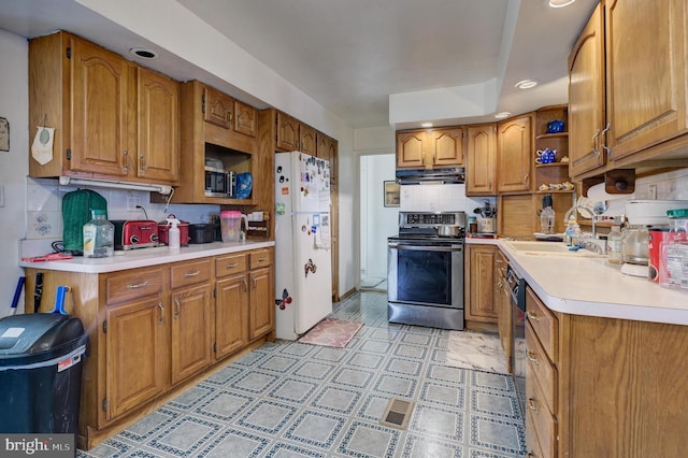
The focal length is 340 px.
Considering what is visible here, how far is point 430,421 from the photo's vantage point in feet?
6.17

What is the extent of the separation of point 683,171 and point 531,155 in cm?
211

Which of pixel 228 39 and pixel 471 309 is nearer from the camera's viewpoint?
pixel 228 39

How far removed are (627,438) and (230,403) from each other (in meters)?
1.95

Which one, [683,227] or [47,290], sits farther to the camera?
[47,290]

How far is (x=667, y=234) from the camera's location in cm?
109

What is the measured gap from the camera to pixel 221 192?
288 cm

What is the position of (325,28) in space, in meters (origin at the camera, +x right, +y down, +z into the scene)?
(-0.13, -1.40, 2.35)

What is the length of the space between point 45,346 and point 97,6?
1.62 metres

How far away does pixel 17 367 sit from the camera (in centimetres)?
139

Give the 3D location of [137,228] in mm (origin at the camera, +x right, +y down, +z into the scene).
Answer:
(-1384, -4, 2240)

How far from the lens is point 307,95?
368cm

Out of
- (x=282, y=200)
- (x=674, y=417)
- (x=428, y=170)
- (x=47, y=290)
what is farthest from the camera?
(x=428, y=170)

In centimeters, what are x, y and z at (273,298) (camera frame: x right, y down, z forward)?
(-66, 65, 312)

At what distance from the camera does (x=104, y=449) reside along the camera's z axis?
1660mm

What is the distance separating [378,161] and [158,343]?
463 cm

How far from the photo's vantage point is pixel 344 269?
15.3 feet

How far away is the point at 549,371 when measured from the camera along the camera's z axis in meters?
1.05

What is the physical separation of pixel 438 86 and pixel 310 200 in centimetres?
173

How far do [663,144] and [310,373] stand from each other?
232 cm

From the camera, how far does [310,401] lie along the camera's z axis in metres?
2.10

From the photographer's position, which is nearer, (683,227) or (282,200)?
(683,227)

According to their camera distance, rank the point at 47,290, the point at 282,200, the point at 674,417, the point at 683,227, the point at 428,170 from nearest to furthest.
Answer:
the point at 674,417 → the point at 683,227 → the point at 47,290 → the point at 282,200 → the point at 428,170
